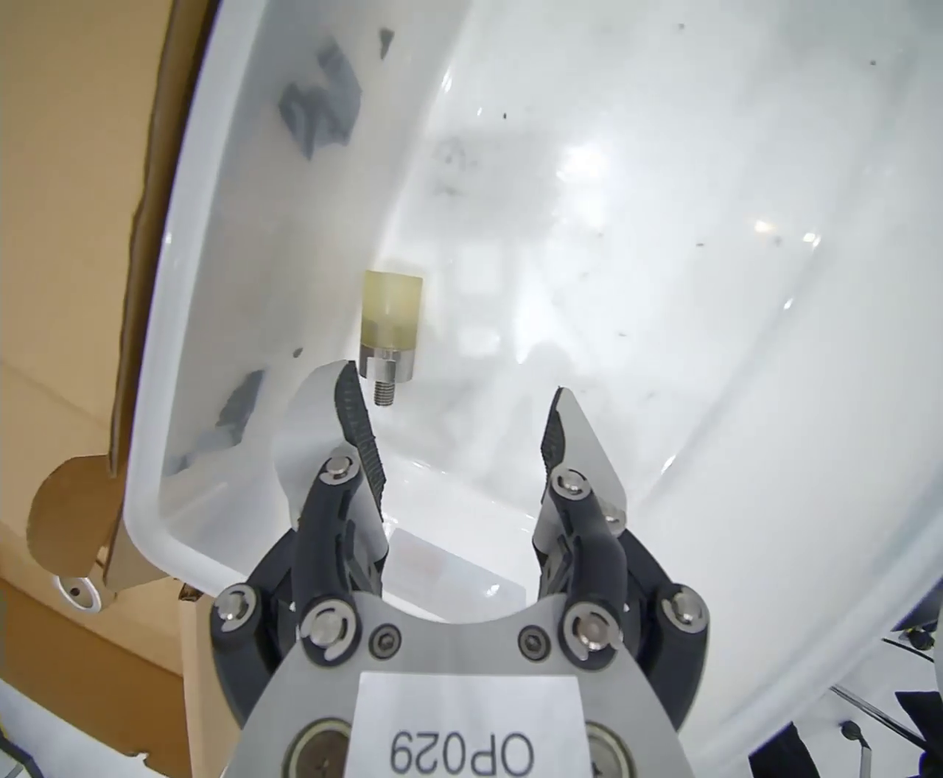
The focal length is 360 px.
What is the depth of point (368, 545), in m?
0.084
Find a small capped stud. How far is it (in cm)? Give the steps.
Pixel: (390, 325)
Edge pixels: (381, 405), (394, 273)
Apparent size = √((394 - 381)² + (405 - 273)²) = 133 px
Real size ≈ 5.8 cm
Distance = focal length × real size / apparent size = 360 × 5.8 / 133 = 15.7 cm
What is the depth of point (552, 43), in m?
0.129
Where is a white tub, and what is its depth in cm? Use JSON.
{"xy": [152, 413], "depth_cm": 8.7}
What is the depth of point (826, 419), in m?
0.154
